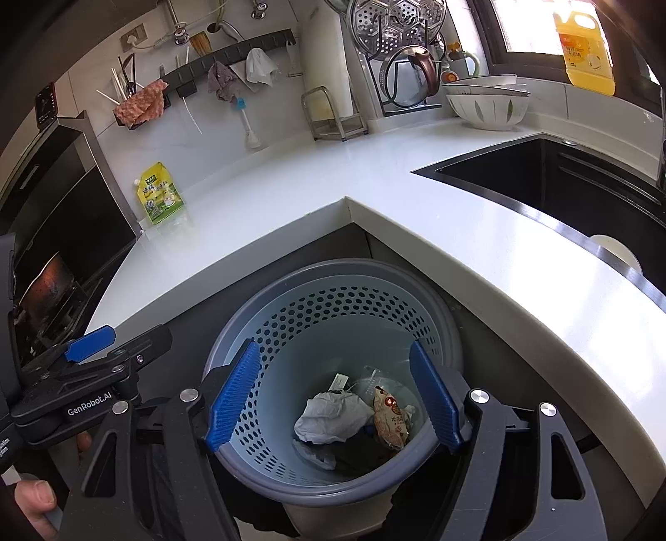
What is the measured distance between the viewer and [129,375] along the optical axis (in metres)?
0.085

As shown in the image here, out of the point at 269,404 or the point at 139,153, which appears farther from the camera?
the point at 139,153

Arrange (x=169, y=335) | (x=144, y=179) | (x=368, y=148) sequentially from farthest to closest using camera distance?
(x=144, y=179) > (x=368, y=148) > (x=169, y=335)

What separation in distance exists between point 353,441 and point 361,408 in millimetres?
54

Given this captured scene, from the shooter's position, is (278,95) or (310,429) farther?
(278,95)

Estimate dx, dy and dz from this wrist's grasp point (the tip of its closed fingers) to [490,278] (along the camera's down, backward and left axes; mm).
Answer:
(-40, -10, -96)

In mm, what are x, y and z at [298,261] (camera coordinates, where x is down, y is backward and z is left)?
(-29, -323, 46)

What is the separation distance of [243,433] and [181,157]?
2.570 feet

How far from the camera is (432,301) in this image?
220 mm

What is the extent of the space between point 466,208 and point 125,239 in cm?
87.8

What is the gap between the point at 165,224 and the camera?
574mm

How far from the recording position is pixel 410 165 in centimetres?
33.0

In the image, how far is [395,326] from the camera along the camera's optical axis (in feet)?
1.072

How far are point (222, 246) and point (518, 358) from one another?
1.080ft

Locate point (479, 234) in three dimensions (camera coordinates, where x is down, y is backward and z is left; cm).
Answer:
(-3.9, -17.4, -11.2)

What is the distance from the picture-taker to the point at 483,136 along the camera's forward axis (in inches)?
15.25

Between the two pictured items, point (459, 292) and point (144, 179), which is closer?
point (459, 292)

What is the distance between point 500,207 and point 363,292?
192 millimetres

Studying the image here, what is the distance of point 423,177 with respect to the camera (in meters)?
0.281

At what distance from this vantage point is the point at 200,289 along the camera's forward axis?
0.921ft

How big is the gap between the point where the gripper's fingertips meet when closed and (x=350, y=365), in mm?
309

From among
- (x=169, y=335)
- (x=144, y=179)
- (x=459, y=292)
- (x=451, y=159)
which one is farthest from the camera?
(x=144, y=179)

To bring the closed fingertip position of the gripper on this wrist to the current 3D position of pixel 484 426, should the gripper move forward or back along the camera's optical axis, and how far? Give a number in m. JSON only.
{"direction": "back", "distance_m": 0.074}

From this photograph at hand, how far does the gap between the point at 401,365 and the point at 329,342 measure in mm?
116

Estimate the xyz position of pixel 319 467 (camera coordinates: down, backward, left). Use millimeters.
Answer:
(245, -277, 21)

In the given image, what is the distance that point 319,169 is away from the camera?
0.434m

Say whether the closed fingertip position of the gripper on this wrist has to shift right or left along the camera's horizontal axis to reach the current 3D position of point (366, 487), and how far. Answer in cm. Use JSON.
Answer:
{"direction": "right", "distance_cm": 2.0}
